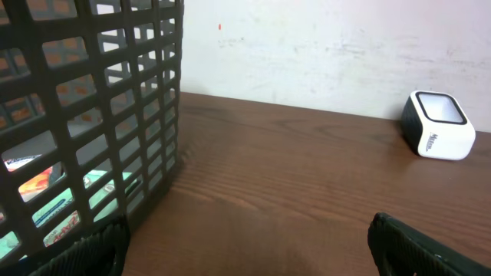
(1) tell me up or down in the wrist image to point at the basket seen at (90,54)
Answer in a sentence.
Solution: In image space, the end effector points at the basket after moving up.
(2) Going 4 cm along the direction the fingers point: short of the basket still? Return a boolean.
Solution: true
(3) Would you need to slide right to line up with the basket? Return a boolean.
Solution: false
